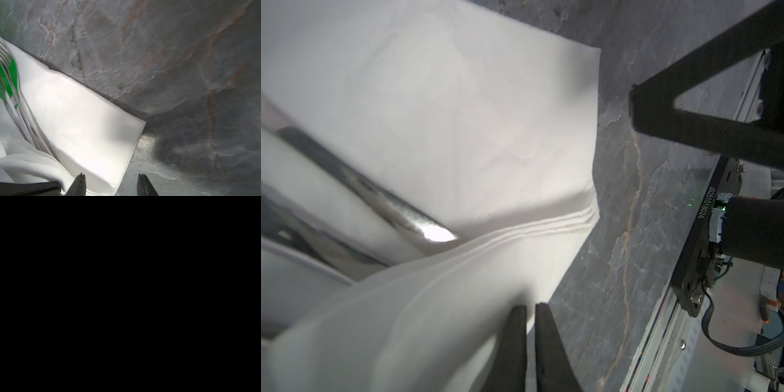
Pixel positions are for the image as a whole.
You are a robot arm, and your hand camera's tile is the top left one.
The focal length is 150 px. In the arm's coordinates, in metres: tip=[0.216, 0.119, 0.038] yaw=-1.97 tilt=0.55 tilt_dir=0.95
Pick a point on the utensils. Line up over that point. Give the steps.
Utensils: pixel (15, 97)
Where the gripper would land: (126, 157)
Offset right in the image ≈ -0.133 m
Offset up in the image ≈ 0.021 m
Image right, in the arm's axes = (cos(yaw), sin(yaw)) = (cos(-1.97), sin(-1.97)) = (-0.389, -0.921)
Image up, in the arm's axes = (-sin(yaw), cos(yaw)) = (0.921, -0.389)
Move = offset right * image right + offset up * image up = -0.133 * (-0.389, -0.921) + 0.021 * (0.921, -0.389) = (0.071, 0.114) m
Target = tip + move = (0.216, 0.119) + (0.071, 0.114) = (0.287, 0.233) m
Distance to move = sqrt(0.071^2 + 0.114^2) = 0.134 m
Already lined up (within 0.02 m)? 0.134 >= 0.02, so no
